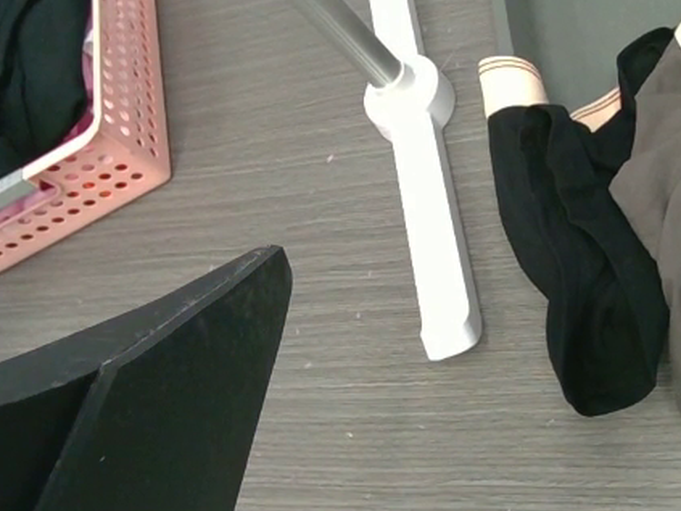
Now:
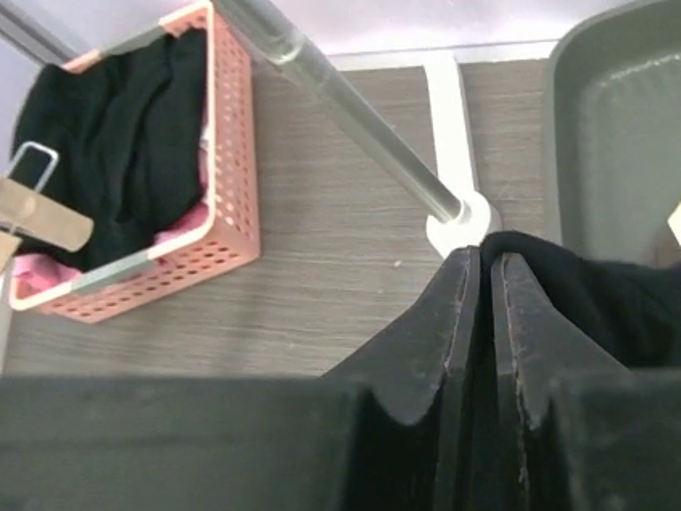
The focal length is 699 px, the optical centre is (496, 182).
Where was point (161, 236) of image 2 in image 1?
[43, 155]
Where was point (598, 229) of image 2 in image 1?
[563, 80]
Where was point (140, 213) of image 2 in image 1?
[16, 134]
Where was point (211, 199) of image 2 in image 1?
[98, 104]
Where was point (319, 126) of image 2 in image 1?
[233, 30]
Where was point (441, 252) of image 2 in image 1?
[380, 130]
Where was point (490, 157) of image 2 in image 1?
[432, 27]
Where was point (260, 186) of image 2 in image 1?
[168, 103]
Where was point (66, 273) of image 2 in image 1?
out of view
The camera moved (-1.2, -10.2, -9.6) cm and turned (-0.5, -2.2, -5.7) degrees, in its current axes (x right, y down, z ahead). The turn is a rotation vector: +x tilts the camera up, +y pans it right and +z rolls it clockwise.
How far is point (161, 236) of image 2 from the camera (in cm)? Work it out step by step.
Same point in image 1: (43, 155)
Lens distortion: small
Without the rotation = (43, 155) rotated by (0.5, 2.2, 5.7) degrees = (85, 107)
Shift in y = 107 - 236 = -129 px
Pixels from centre = 107 - 182 = -75 px
Depth = (focal length · move down - pixels from centre · move ahead) / shift = (699 · (-10.2) - (-75) · (-9.6)) / (-129) = (-7129.8 - 720) / (-129) = -7849.8 / (-129) = 60.9 cm
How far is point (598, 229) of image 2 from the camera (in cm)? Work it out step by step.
Same point in image 1: (563, 80)
Lens distortion: small
Without the rotation = (563, 80) rotated by (0.5, 2.2, 5.7) degrees = (600, 82)
Shift in y = 82 - 229 = -147 px
Pixels from centre = 82 - 182 = -100 px
Depth = (focal length · move down - pixels from centre · move ahead) / shift = (699 · (-10.2) - (-100) · (-9.6)) / (-147) = (-7129.8 - 960) / (-147) = -8089.8 / (-147) = 55.0 cm
